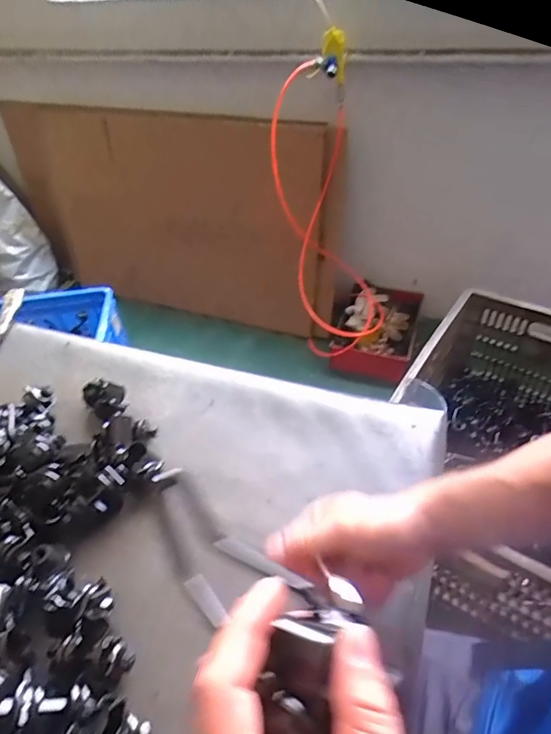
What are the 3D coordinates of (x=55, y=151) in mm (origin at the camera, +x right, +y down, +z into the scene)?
(-832, -816, 1723)

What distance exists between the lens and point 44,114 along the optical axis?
5.342ft

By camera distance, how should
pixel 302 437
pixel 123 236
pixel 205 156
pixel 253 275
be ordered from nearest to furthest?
pixel 302 437 → pixel 205 156 → pixel 253 275 → pixel 123 236

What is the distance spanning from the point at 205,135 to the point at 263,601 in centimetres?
136.5

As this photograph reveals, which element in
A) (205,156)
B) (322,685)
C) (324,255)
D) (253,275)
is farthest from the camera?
(253,275)

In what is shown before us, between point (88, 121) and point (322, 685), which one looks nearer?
point (322, 685)

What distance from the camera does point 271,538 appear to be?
34.3cm

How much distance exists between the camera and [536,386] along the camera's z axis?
1.324 meters

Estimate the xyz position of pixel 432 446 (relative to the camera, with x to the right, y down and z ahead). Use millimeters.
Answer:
(173, 87, 501)

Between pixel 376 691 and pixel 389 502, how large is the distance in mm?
192

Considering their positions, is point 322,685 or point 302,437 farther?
point 302,437

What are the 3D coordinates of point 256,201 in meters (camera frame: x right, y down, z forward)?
(-0.059, -0.502, 1.384)

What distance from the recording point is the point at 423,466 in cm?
47.7

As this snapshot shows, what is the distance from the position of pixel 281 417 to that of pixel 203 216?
1195 millimetres

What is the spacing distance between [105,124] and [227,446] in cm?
145.0

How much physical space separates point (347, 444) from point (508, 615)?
630 mm

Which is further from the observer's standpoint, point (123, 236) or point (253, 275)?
point (123, 236)

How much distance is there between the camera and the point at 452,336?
3.963 ft

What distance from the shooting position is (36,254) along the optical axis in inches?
75.13

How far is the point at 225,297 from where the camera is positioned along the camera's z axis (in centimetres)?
183.9

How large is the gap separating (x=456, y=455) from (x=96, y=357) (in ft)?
2.891

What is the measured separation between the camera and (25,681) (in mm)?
337

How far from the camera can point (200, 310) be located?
1.973m
